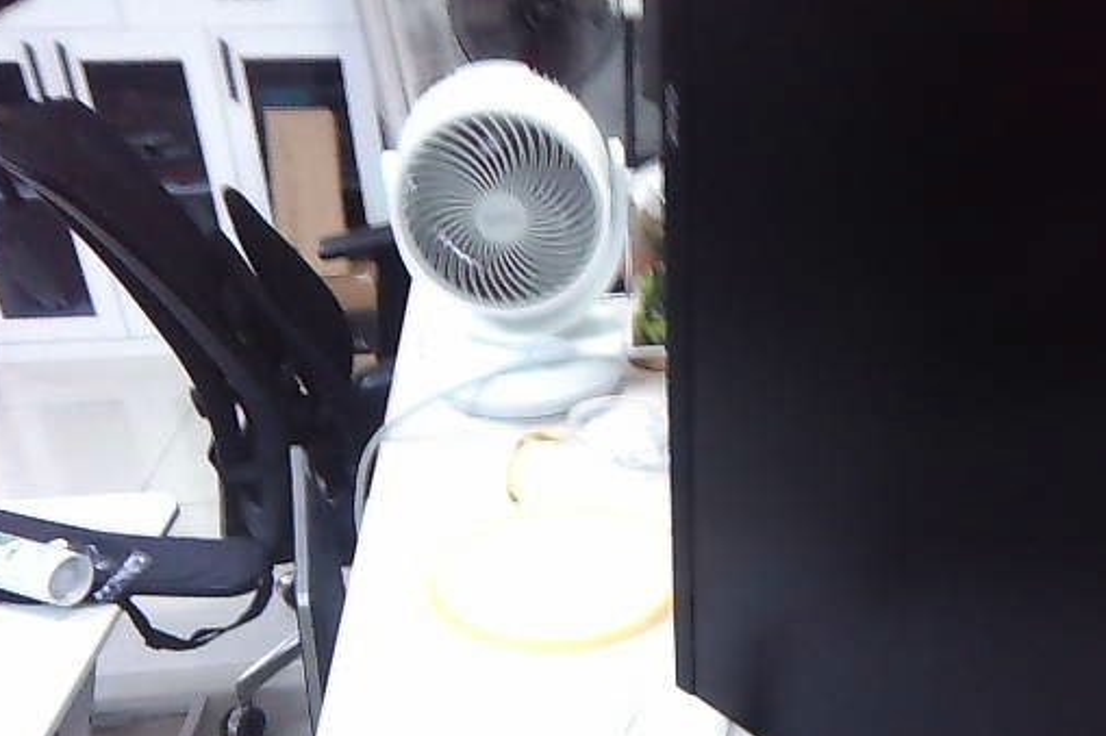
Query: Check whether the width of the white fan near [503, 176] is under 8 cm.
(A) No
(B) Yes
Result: (A)
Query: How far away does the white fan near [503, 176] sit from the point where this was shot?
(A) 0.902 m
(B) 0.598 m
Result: (A)
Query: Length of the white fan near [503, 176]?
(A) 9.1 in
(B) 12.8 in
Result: (B)
